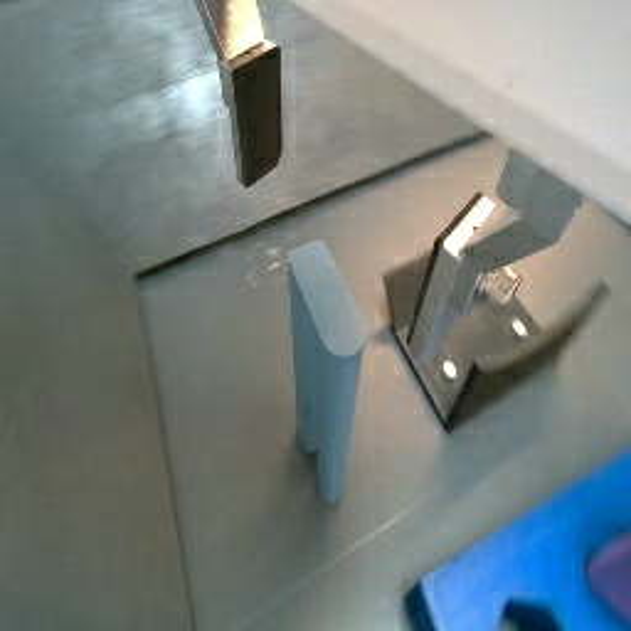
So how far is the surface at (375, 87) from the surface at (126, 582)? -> 41.4 centimeters
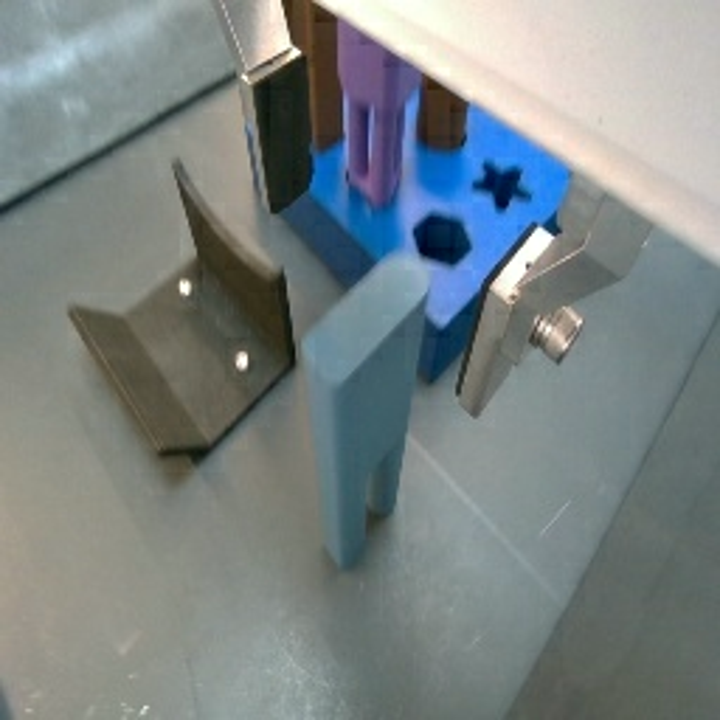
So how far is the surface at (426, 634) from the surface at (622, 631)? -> 9.9 centimeters
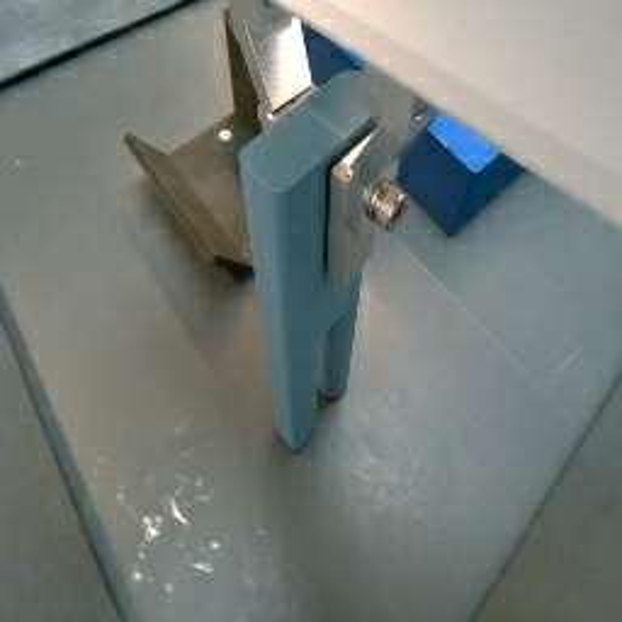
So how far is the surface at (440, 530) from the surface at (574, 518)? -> 6.7 centimeters
